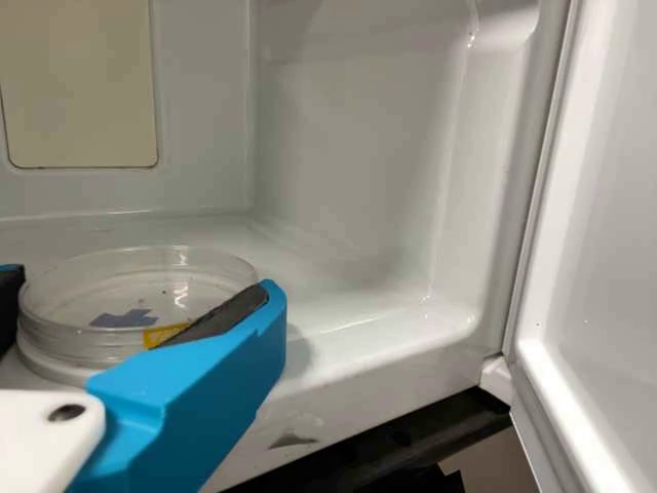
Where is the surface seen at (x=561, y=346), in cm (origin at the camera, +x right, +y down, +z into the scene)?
(9.0, 3.9, 18.1)

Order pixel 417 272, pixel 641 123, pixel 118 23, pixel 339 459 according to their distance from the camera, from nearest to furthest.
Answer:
pixel 641 123 → pixel 339 459 → pixel 417 272 → pixel 118 23

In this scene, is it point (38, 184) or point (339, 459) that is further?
point (38, 184)

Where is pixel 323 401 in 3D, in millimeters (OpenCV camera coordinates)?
(-2, 60, 178)

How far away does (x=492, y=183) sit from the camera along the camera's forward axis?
0.684 feet

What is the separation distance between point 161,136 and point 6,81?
0.359 ft

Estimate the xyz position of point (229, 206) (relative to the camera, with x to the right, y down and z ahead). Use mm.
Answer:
(-93, -36, 433)

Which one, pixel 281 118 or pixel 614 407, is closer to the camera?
pixel 614 407

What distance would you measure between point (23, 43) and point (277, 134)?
189mm

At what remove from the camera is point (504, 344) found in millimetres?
216

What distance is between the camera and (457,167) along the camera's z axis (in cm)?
22.5

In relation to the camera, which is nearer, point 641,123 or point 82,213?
point 641,123

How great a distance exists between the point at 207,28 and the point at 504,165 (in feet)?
0.930

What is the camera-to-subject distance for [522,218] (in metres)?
0.200

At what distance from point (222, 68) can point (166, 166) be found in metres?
0.095

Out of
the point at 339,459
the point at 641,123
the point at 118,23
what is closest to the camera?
the point at 641,123

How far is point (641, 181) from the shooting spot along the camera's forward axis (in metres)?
0.144

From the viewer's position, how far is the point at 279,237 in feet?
1.205

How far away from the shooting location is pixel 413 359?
0.202 m

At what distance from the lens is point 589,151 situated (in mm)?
167

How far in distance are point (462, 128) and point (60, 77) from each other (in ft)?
0.967

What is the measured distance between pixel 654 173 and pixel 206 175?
34.6cm

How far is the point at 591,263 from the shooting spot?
0.166m
